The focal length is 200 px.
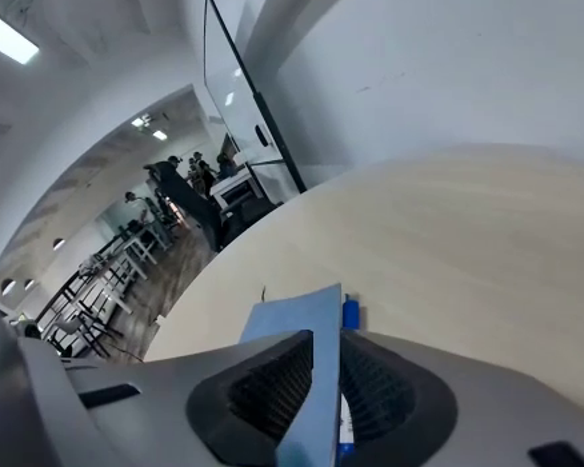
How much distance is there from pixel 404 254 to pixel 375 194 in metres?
0.235

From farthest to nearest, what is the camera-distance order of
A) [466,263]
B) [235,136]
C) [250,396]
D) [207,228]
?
[235,136], [207,228], [466,263], [250,396]

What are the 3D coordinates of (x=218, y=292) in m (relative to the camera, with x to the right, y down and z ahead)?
(-0.161, 0.127, 0.423)

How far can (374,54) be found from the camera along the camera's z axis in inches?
21.03

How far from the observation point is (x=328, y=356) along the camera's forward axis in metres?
0.172

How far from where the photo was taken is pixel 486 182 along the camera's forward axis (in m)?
0.266

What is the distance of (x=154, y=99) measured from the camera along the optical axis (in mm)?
2196

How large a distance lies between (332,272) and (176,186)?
1.496 metres

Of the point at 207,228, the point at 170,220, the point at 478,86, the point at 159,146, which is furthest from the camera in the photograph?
the point at 170,220

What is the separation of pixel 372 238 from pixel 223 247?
1.401 m

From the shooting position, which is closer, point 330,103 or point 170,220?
point 330,103

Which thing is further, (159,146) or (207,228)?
(159,146)

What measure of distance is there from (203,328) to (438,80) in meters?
0.863

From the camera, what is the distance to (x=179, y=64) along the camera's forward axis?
2.154 metres

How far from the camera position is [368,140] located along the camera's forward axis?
84.4 cm

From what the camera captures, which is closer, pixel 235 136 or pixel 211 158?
pixel 235 136

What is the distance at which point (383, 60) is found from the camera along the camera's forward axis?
52.4 cm

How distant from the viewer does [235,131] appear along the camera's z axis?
1665 millimetres

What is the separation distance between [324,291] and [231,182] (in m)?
2.383

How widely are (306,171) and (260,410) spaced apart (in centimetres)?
174.3

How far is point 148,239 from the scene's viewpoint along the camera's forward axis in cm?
484.8

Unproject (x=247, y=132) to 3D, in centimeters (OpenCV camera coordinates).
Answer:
(-32.8, -69.9, 132.9)

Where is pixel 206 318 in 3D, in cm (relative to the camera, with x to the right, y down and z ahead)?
(-16.7, 16.1, 36.6)
